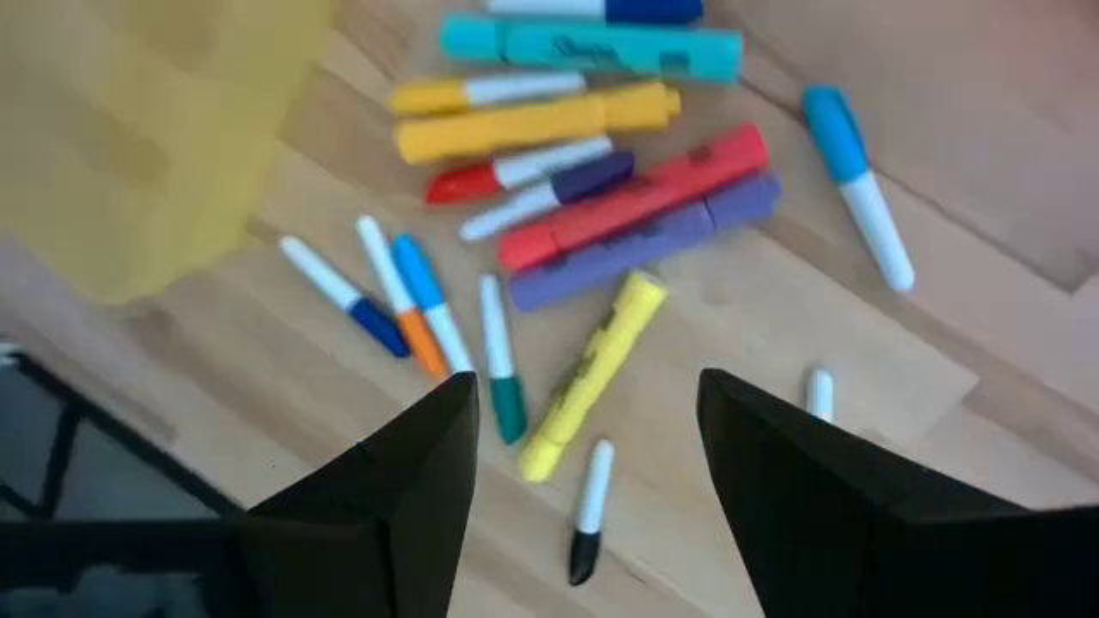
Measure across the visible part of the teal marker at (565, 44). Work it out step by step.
Physical size ≈ 12.0 cm
Edges: (439, 35), (742, 57)
Apparent size = √((742 − 439)² + (57 − 35)²) = 304 px
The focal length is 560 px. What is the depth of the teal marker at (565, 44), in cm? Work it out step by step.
Depth = focal length × physical size / apparent size = 560 × 12.0 / 304 = 22.1 cm
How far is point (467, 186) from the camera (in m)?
0.251
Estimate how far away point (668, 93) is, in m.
0.219
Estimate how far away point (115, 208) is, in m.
0.318
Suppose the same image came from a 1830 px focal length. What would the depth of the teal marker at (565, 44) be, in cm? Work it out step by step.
Depth = focal length × physical size / apparent size = 1830 × 12.0 / 304 = 72.2 cm
